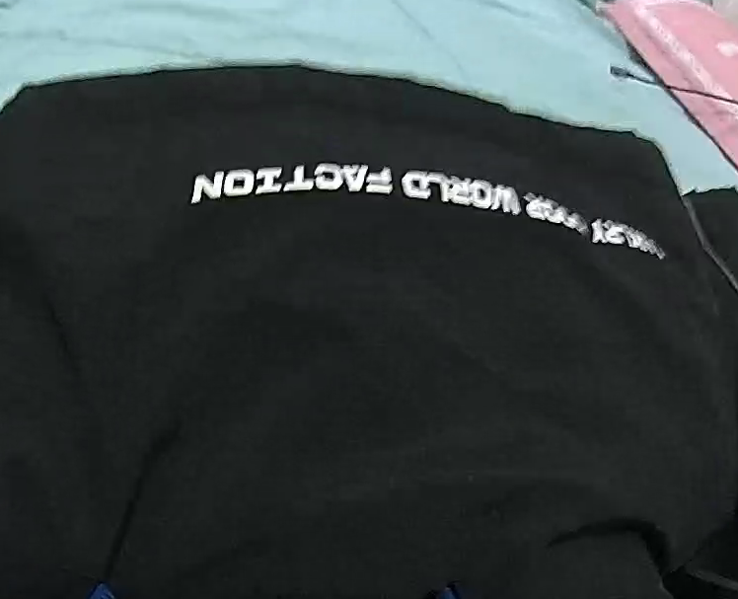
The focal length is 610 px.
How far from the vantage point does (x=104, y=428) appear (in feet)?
0.361

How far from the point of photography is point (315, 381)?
125mm

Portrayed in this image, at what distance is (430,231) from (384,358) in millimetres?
43

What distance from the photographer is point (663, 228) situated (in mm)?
229

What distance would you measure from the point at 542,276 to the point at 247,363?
0.090 metres

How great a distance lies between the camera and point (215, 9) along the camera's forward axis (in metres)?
0.445

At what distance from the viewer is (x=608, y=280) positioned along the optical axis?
0.183 meters

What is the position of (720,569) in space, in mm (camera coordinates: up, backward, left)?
(-75, -154, -113)

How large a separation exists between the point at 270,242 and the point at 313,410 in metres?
0.041

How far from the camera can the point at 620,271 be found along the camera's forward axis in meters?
0.189

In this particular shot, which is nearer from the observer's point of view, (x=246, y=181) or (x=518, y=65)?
(x=246, y=181)

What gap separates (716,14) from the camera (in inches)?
33.32

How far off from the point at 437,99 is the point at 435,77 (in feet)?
1.018

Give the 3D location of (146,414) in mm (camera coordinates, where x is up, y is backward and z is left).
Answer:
(-22, -113, 44)

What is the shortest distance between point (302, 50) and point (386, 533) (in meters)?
0.402

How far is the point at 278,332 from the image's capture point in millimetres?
128

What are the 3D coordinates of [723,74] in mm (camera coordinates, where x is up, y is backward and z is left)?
(346, -731, -508)

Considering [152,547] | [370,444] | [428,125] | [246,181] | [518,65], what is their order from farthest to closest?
[518,65] → [428,125] → [246,181] → [370,444] → [152,547]

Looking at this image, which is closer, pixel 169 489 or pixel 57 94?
pixel 169 489

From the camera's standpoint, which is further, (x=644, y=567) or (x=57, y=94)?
(x=57, y=94)

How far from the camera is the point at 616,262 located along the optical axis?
19.2cm

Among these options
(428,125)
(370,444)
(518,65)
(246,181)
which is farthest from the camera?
(518,65)

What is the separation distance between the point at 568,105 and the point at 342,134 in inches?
18.38
